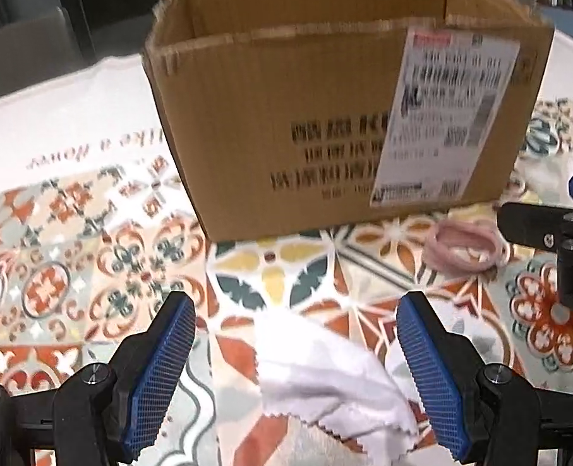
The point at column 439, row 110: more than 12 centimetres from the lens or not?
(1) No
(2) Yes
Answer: (2) Yes
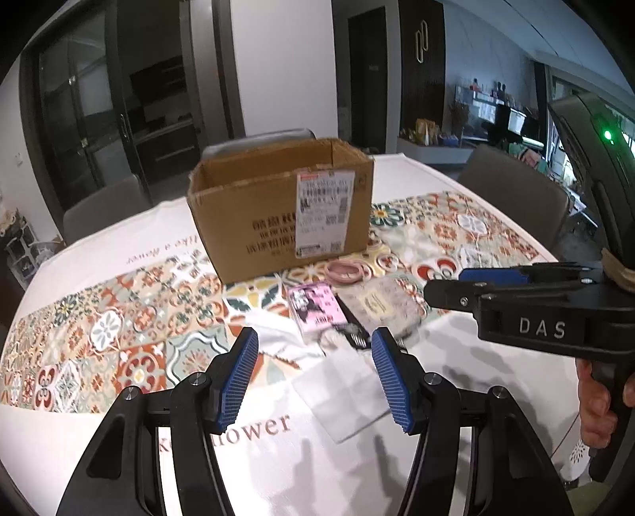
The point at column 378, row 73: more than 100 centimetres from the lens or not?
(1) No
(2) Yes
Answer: (2) Yes
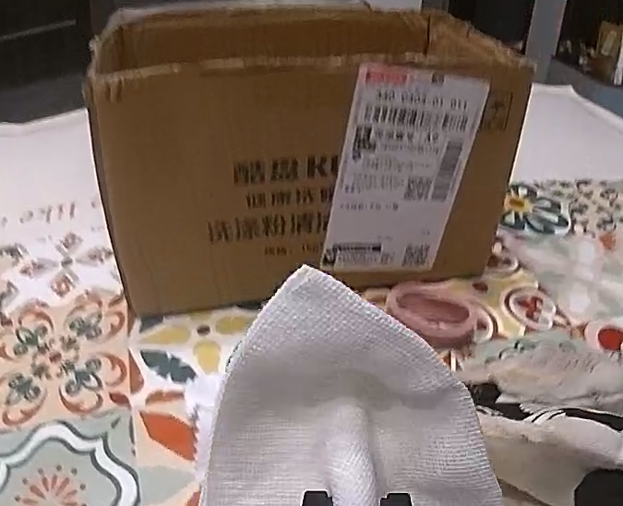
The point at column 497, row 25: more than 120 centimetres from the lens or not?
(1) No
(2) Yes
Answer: (2) Yes
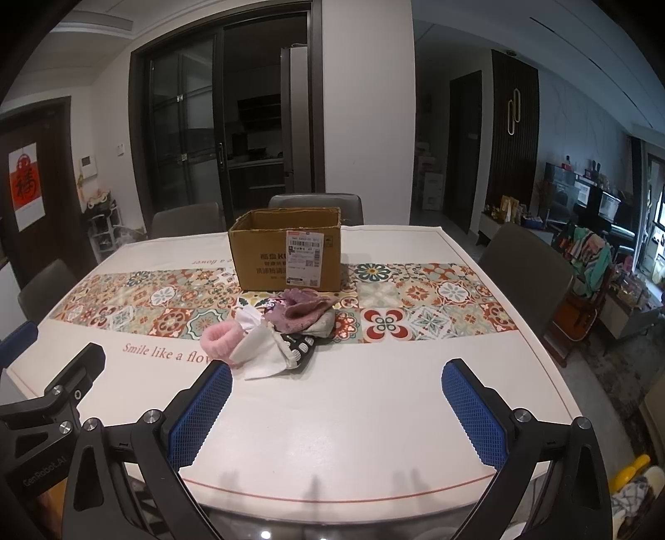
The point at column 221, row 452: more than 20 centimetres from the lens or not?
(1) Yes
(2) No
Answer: (1) Yes
